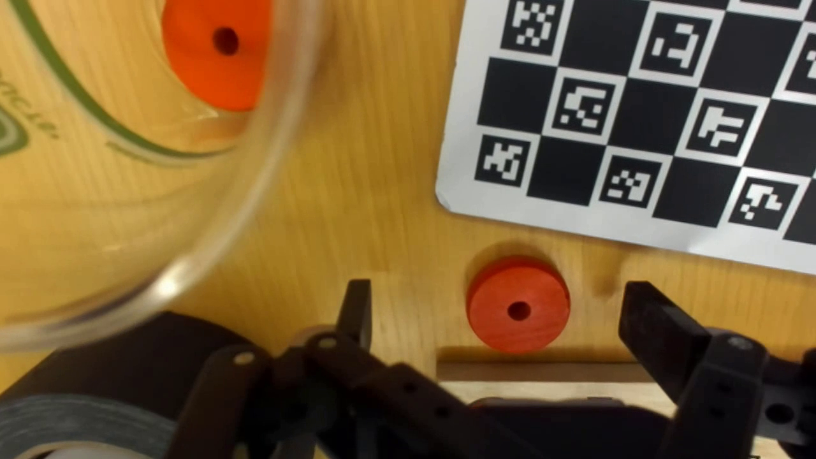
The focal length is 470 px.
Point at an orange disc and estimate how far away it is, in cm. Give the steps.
Pixel: (517, 292)
Opposite edges: (467, 305), (569, 305)
Apparent size = 569 - 467 = 102 px
Physical size ≈ 3.5 cm
Distance from the camera = focal length · physical size / apparent size = 470 · 3.5 / 102 = 16.1 cm
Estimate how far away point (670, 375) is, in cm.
13.1
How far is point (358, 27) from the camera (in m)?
0.143
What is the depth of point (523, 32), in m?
0.134
